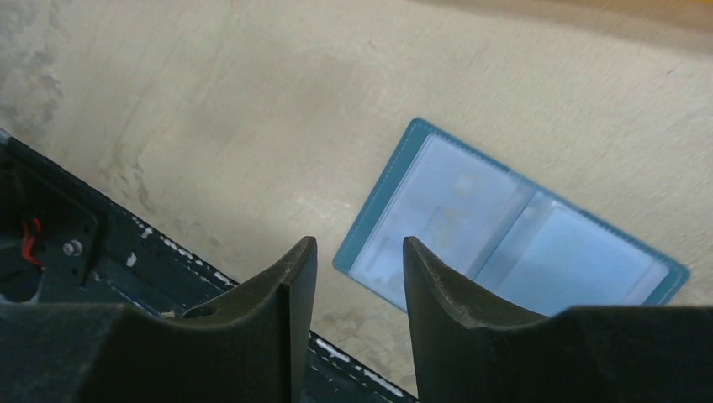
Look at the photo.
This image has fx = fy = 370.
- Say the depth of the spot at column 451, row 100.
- 8.0 inches
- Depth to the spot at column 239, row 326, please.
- 2.4 inches
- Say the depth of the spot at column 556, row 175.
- 7.5 inches
